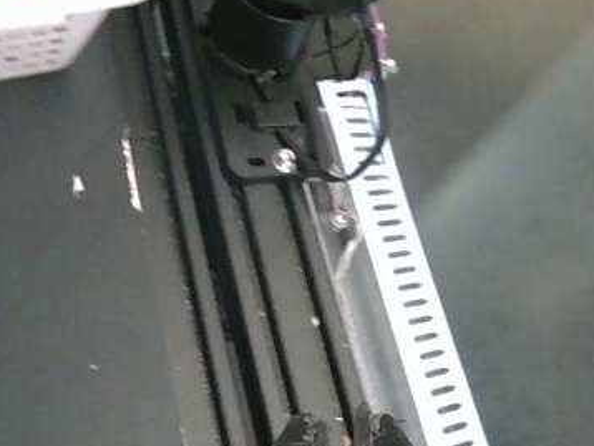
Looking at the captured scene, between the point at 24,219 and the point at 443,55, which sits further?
the point at 443,55

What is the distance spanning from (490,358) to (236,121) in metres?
0.216

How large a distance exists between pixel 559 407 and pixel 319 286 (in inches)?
6.94

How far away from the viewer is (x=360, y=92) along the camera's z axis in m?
0.458

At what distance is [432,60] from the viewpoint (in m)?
0.498

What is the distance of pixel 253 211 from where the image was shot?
15.45 inches

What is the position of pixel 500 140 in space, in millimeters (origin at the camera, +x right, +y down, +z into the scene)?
(155, -63, 488)

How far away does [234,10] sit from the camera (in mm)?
380

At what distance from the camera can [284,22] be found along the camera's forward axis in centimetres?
37.4

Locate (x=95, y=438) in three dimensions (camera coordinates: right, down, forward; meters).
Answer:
(-0.095, 0.102, 0.314)

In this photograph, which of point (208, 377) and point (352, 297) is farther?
point (352, 297)

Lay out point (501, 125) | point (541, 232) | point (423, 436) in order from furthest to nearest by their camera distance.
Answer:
point (501, 125)
point (541, 232)
point (423, 436)

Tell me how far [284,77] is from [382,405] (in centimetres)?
21.3

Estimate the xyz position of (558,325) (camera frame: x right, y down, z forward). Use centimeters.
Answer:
(17.8, 7.0, 43.3)

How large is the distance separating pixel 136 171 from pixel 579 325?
0.310 metres

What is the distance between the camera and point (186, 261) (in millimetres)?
368

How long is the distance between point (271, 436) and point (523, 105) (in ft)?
1.093

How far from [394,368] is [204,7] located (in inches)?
10.18

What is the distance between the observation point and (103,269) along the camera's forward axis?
349 mm

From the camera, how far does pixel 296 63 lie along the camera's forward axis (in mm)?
422

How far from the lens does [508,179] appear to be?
1.553ft

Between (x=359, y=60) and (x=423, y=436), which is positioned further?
(x=359, y=60)

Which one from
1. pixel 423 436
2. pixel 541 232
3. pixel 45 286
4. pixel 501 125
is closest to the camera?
pixel 45 286
